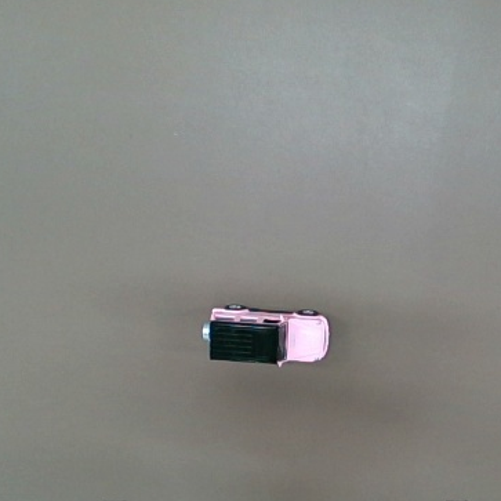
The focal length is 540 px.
> Ignore everything else; how wide is the black roof in cm? Reply in plain English.
Maybe 3.9cm.
> Please tell me how long the black roof is. Measure in cm. Reply in plain English.
Probably 7.1cm.
> How far away from the viewer does the black roof sit in cm? Reply in plain English.
Its depth is about 54.7cm.
